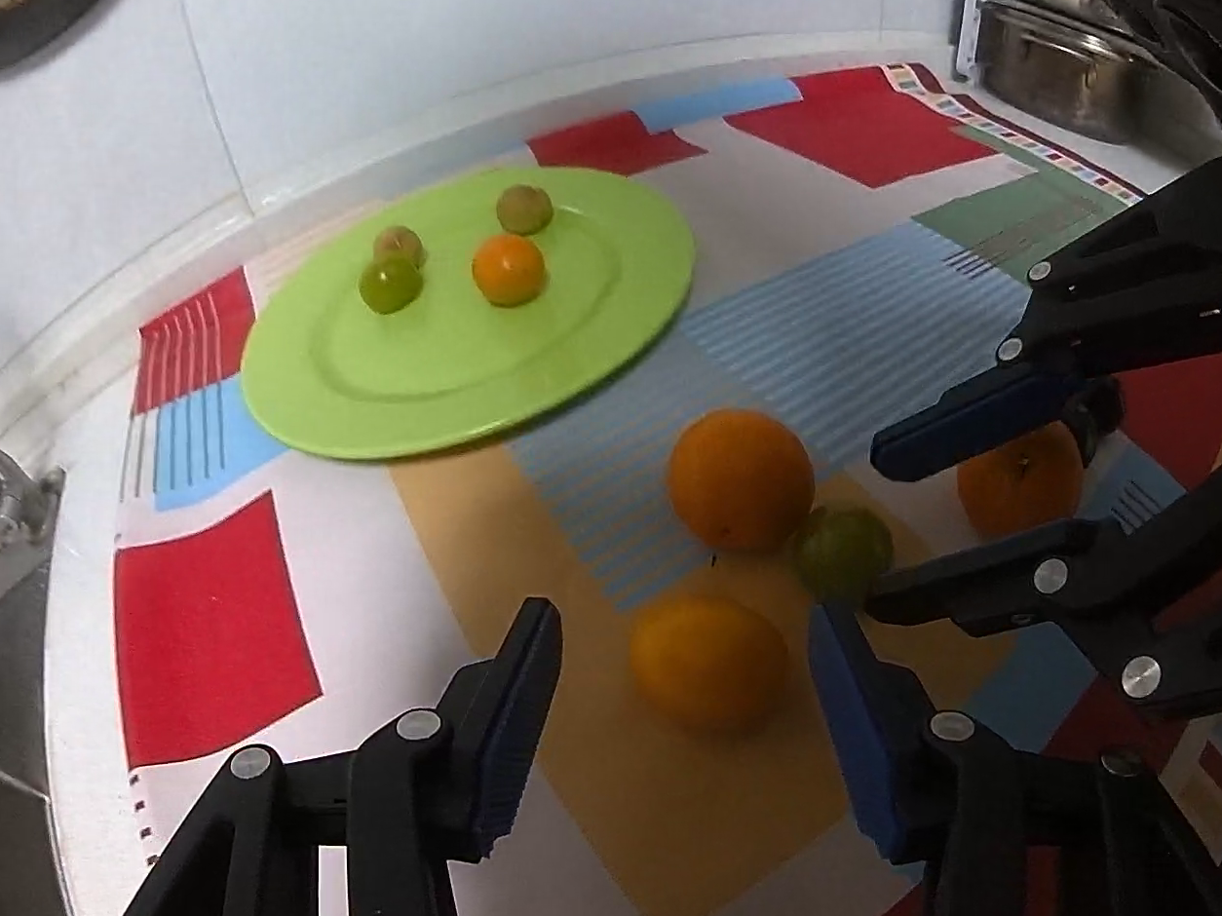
Query: Would a 3.6 in slot accommodate the large orange at pixel [742, 477] widthwise? True or false?
Result: True.
Query: Who's farther from the camera here, the light green plate or the colourful patchwork cloth?
Result: The light green plate.
Query: In this picture, how far from the camera is the large orange at pixel [742, 477]?
Result: 5.9 in.
Query: Say the depth of the green fruit at pixel [839, 548].
Result: 5.8 in.
